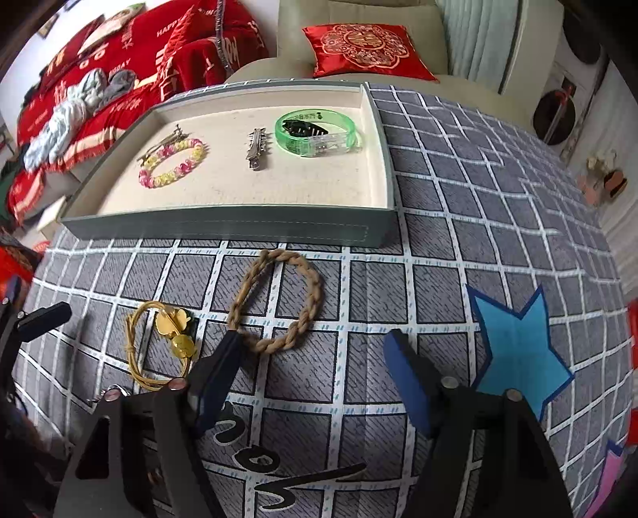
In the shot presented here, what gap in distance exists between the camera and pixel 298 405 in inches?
4.23

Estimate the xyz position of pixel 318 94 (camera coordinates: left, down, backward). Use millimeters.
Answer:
(-6, -206, -230)

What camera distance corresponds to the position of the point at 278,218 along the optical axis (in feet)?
0.424

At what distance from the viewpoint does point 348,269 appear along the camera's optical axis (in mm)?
142

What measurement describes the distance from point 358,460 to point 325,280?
100mm

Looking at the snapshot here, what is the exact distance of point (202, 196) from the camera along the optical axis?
0.172 meters

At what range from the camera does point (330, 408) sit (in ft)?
0.349

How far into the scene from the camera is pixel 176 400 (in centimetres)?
6.3

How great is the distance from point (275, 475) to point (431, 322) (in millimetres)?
118

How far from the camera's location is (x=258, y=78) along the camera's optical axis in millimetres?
481

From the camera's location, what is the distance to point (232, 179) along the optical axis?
17.9 centimetres

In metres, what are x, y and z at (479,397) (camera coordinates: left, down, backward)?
(-0.059, 0.044, -0.063)

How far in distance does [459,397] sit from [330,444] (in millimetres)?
68

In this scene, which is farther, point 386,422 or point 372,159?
point 372,159

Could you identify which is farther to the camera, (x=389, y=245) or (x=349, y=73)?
(x=349, y=73)

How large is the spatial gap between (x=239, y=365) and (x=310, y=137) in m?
0.174

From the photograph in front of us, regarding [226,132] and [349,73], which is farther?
[349,73]

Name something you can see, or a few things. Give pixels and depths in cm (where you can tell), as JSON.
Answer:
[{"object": "metal clip", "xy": [257, 148], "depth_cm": 18.8}, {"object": "braided tan bracelet", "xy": [275, 303]}, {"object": "green bangle", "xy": [317, 134]}, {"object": "grey tray", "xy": [239, 229], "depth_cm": 14.1}, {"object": "yellow cord bracelet", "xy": [162, 345]}, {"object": "blue star", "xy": [514, 343], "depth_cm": 11.4}]
